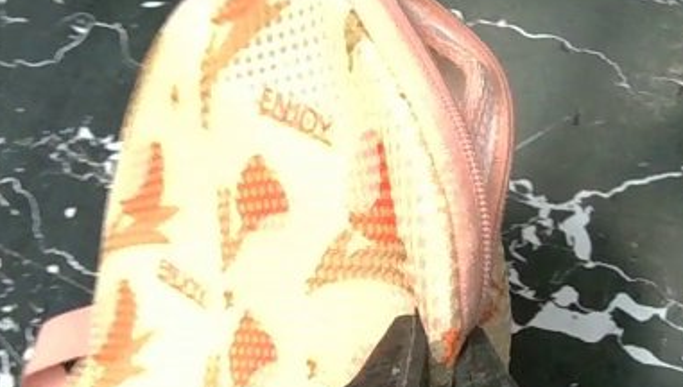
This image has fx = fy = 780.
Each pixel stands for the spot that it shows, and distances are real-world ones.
[request] Report the point-to-point distance between the point at 506,117 and the point at 379,275.
[reply] 4.0cm.
[request] Based on this photo, what's the distance between the point at 637,219 and the point at 2,176?
[reply] 29.6cm.
[request] the depth at the point at 637,219?
[reply] 25.7cm.
[request] distance from camera to the point at 418,362?
[reply] 12.4cm.
